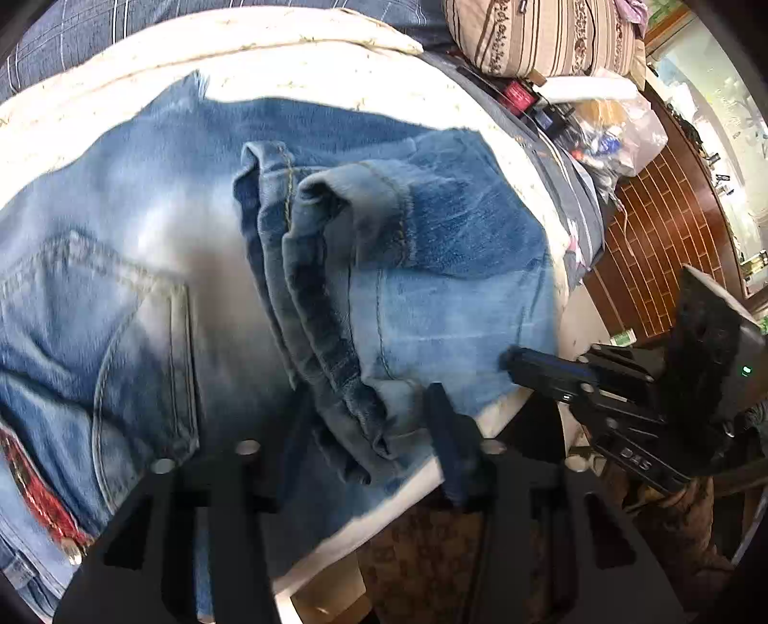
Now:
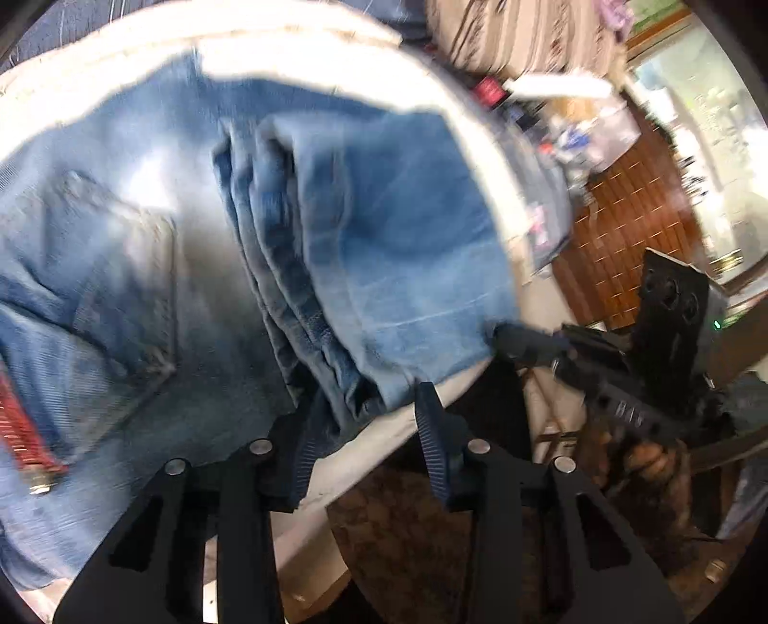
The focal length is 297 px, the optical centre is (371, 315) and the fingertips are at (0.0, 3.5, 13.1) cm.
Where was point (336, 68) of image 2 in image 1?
[359, 84]
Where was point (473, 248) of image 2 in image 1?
[510, 274]
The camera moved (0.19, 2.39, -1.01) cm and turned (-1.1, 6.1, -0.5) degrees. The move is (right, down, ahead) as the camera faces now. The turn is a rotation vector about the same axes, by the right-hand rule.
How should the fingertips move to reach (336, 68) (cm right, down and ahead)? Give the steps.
Match in image 1: (359, 84)
Lens distortion: too large to triangulate
Depth by eye ≈ 18.6 cm
Right of the camera ≈ -3.0 cm
Down from the camera ≈ -21.0 cm
Offset = (right, down, depth) − fingertips = (-3.0, -21.0, 18.6) − (0.0, 3.5, 13.1) = (-3.0, -24.5, 5.5) cm
Would closing now pinch that exact spot? no
